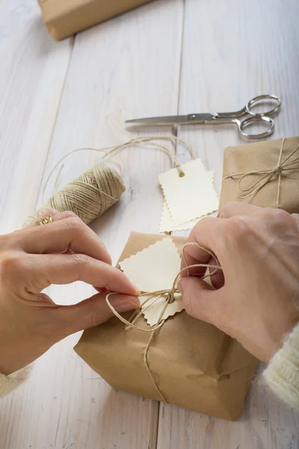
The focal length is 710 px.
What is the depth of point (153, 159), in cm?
78.8
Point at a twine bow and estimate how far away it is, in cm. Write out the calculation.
Location: (167, 300)
Edge pixels: (143, 361), (200, 245)
Size in pixels = √((200 - 143)² + (361 - 245)²) = 129 px
Physical size ≈ 10.8 cm
Distance = focal length × physical size / size in pixels = 710 × 10.8 / 129 = 59.4 cm
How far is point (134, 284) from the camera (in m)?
0.615
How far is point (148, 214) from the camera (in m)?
0.743
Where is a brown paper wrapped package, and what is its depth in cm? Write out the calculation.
Location: (172, 357)
Edge pixels: (103, 324), (245, 394)
Size in pixels = √((245 - 103)² + (394 - 324)²) = 158 px
Physical size ≈ 12.8 cm
Distance = focal length × physical size / size in pixels = 710 × 12.8 / 158 = 57.5 cm
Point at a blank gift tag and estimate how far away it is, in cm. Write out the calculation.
Location: (155, 277)
Edge pixels: (152, 245), (156, 323)
Size in pixels = √((156 - 152)² + (323 - 245)²) = 78 px
Physical size ≈ 6.9 cm
Distance = focal length × physical size / size in pixels = 710 × 6.9 / 78 = 62.8 cm
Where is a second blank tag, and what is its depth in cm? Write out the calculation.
Location: (188, 192)
Edge pixels: (181, 165), (196, 218)
Size in pixels = √((196 - 181)² + (218 - 165)²) = 55 px
Physical size ≈ 5.7 cm
Distance = focal length × physical size / size in pixels = 710 × 5.7 / 55 = 73.6 cm
